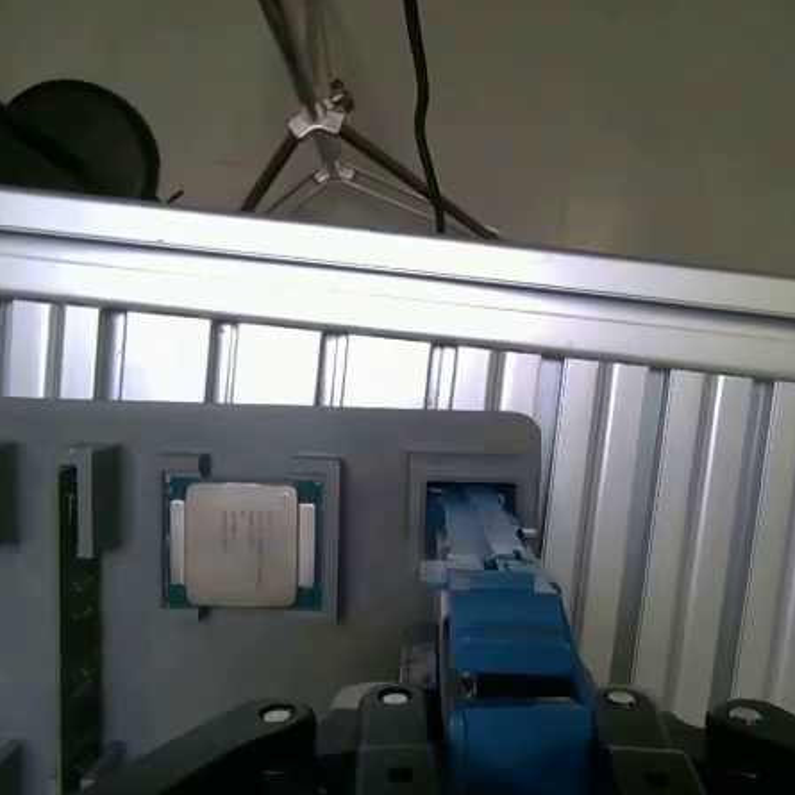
[INFO] breadth of the square silver processor chip: 3.9 cm.
[INFO] the square silver processor chip vs the tripod @ <322, 120> nearer camera: The square silver processor chip.
